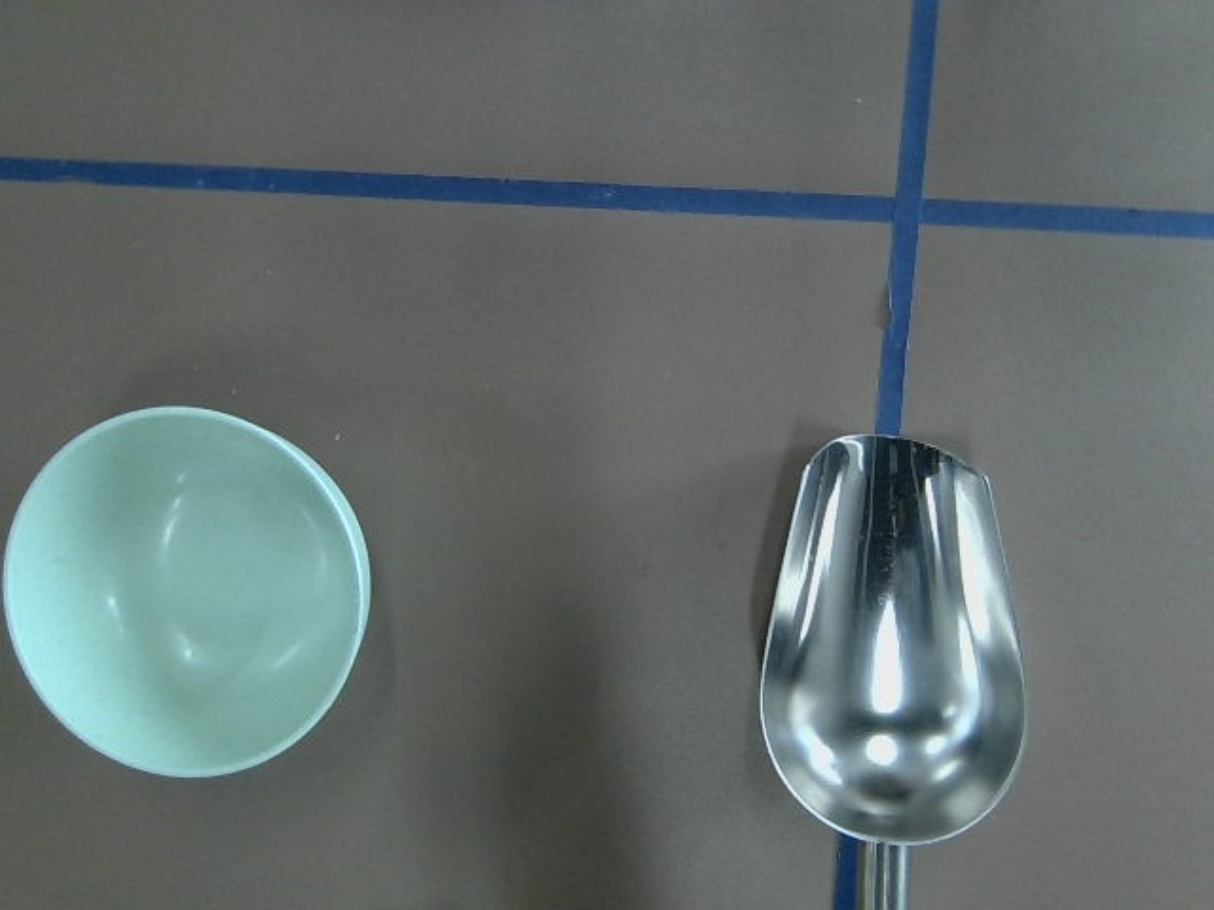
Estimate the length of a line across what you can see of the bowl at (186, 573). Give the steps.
Physical size ≈ 13.5 cm
Opposite edges: (18, 508), (347, 673)
Size in the image = √((347 − 18)² + (673 − 508)²) = 368 px
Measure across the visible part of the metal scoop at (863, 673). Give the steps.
Physical size ≈ 9.6 cm
Opposite edges: (763, 673), (1021, 673)
Size in the image = 1021 − 763 = 258 px
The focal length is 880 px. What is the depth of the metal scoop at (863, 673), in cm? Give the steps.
Depth = focal length × physical size ÷ size in the image = 880 × 9.6 ÷ 258 = 32.7 cm
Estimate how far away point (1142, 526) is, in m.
0.346
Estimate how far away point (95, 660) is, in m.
0.350
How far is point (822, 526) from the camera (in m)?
0.338
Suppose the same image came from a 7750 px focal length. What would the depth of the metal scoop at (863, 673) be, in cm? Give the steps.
Depth = focal length × physical size ÷ size in the image = 7750 × 9.6 ÷ 258 = 288.4 cm
